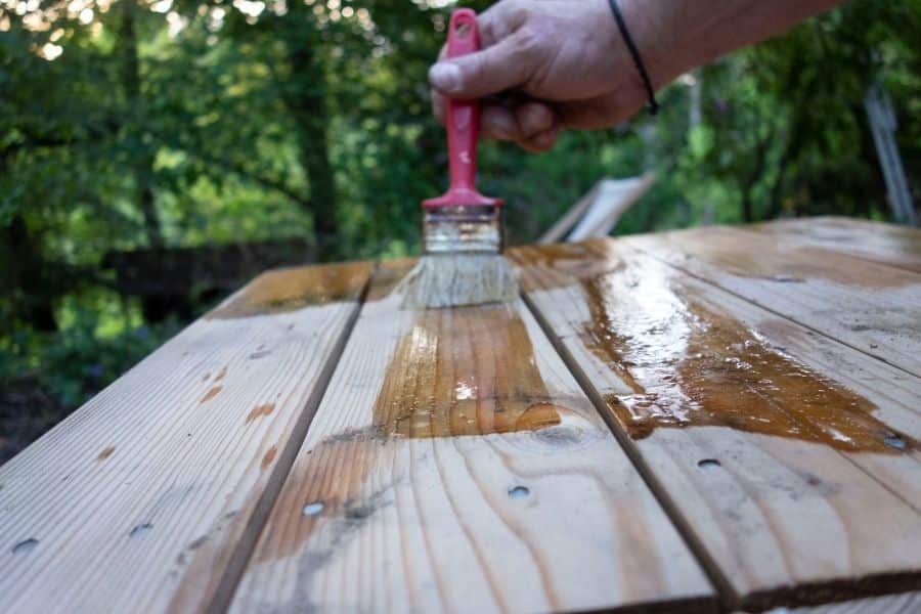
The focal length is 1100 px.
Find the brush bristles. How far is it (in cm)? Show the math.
Position in the image: (458, 281)
Edges: (400, 287), (514, 276)
Size in the image = sqrt((514 - 400)^2 + (287 - 276)^2) = 115 px
Physical size: about 6.7 cm
Depth = focal length * physical size / size in the image = 1100 * 6.7 / 115 = 64.1 cm
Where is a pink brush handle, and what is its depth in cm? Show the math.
Position in the image: (462, 123)
Edges: (462, 205), (464, 8)
Size in the image = sqrt((464 - 462)^2 + (205 - 8)^2) = 197 px
Physical size: about 13.0 cm
Depth = focal length * physical size / size in the image = 1100 * 13.0 / 197 = 72.6 cm
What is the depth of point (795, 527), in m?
0.382
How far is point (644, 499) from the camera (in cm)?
39.8
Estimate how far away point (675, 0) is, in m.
0.713
